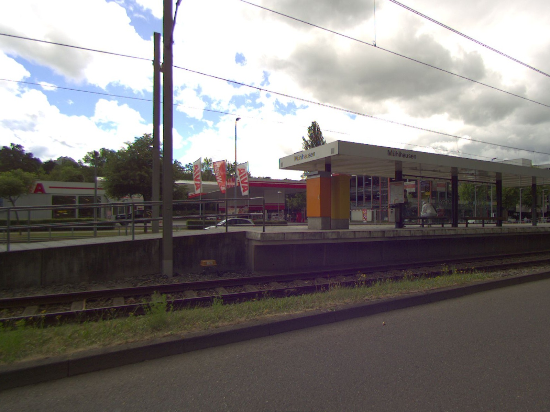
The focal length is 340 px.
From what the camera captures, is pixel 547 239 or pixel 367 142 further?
pixel 547 239

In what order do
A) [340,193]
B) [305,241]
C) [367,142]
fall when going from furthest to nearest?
[340,193] > [367,142] > [305,241]

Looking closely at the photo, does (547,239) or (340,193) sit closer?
(340,193)

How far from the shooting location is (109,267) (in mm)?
8264

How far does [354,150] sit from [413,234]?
3.55 m

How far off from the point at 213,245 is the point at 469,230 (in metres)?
9.88

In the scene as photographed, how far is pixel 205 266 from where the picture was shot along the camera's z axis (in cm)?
890

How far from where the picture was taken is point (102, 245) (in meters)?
8.19

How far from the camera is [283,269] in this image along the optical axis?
959 centimetres

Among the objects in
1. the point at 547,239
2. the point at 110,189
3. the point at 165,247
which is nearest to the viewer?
the point at 165,247

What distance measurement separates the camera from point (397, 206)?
14.2m

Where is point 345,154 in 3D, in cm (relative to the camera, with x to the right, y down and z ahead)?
(232, -163, 1103)

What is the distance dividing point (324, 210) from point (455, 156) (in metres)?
5.87

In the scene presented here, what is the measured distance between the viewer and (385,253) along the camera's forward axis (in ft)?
38.1

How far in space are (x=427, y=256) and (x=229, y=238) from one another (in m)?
7.36

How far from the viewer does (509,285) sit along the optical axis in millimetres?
6473

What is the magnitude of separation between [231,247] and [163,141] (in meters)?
3.23

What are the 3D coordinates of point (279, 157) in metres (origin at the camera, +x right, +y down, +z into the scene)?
(0.19, -1.87, 13.62)

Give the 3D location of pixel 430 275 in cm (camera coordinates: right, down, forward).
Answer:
(377, 163, 800)

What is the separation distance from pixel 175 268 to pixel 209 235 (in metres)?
1.18

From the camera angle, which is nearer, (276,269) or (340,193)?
(276,269)

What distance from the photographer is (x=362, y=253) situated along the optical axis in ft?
36.4

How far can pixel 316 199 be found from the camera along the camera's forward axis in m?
11.9
